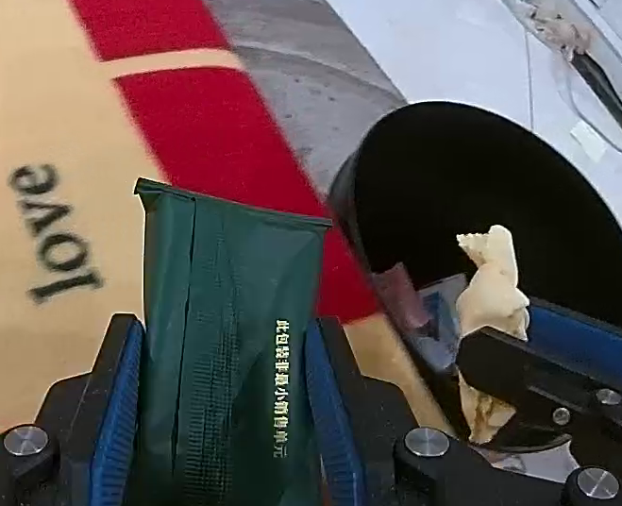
Euclidean distance the wrapper at x=493, y=277 to the bin at x=562, y=182: 20.5 cm
distance between the dark green packet at x=226, y=333 and the surface at x=500, y=283: 9.4 cm
the dark green packet at x=226, y=333 distance to camera: 11.6 cm
distance from camera to the surface at x=220, y=62: 25.4 cm
the bin at x=562, y=182 observed depth: 34.4 cm
viewer distance to the wrapper at x=493, y=277: 17.5 cm
